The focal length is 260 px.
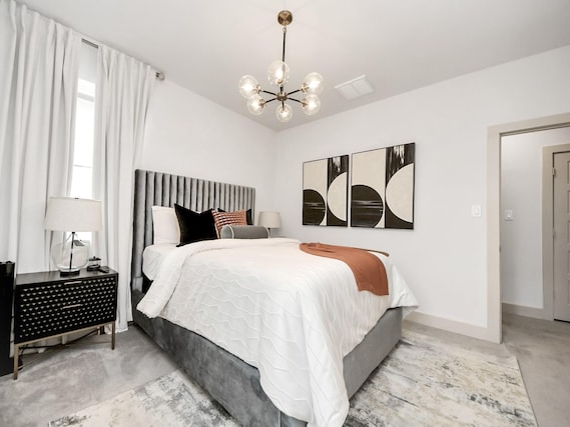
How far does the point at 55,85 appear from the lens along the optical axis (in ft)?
6.86

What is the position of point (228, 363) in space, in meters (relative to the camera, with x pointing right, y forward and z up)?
(-0.29, 1.36, -0.78)

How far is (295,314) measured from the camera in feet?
3.84

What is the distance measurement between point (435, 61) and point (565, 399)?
275 cm

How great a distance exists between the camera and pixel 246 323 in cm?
133

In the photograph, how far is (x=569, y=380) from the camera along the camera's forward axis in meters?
1.83

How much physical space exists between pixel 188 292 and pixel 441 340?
230 centimetres

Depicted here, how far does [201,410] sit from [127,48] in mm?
2982

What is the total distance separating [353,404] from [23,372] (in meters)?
2.16

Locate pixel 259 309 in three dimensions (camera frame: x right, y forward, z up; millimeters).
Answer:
(-124, 1284, -472)

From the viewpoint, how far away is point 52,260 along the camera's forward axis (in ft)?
6.72

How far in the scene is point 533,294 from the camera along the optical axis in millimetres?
3197

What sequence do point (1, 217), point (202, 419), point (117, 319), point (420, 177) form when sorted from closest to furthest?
point (202, 419), point (1, 217), point (117, 319), point (420, 177)

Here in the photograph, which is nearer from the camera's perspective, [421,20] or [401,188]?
[421,20]

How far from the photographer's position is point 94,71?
241 cm

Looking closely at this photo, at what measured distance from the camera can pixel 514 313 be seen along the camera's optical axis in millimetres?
3286

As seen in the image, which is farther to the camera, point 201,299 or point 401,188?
point 401,188

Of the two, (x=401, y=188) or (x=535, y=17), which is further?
(x=401, y=188)

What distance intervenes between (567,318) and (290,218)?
348 centimetres

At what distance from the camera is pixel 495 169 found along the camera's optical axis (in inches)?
99.2

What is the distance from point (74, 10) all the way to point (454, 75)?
11.3ft

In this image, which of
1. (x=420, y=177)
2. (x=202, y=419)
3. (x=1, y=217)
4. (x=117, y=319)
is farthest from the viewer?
(x=420, y=177)

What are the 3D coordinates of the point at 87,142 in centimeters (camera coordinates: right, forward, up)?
(-184, 241, 66)
